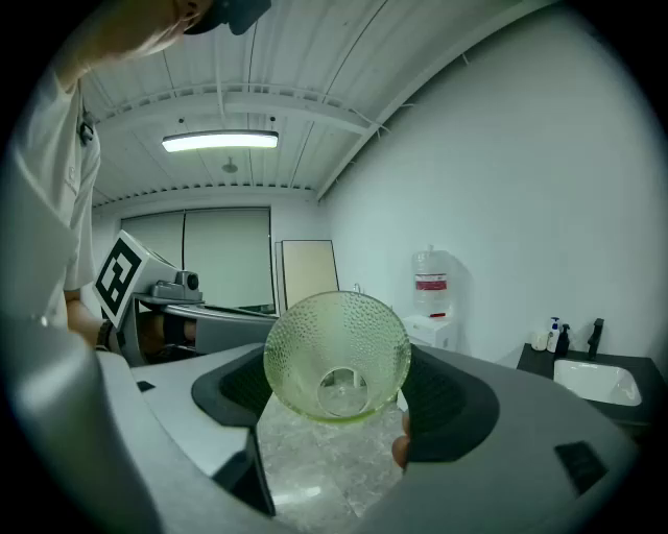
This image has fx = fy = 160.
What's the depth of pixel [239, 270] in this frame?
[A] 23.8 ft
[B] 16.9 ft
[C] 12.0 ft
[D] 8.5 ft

D

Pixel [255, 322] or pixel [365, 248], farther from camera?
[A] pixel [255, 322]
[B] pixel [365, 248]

B

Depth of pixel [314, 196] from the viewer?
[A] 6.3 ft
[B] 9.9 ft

B

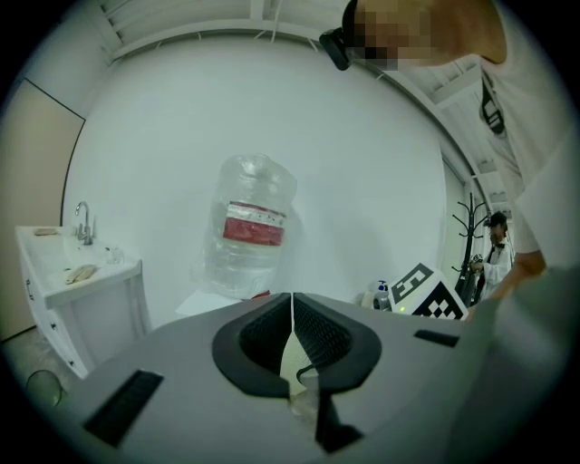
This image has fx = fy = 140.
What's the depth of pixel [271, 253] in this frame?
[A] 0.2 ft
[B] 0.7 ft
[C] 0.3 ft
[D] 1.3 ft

D

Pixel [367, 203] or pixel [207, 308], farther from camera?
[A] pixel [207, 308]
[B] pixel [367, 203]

B

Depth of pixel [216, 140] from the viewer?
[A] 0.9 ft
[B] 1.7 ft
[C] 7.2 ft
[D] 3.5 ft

B

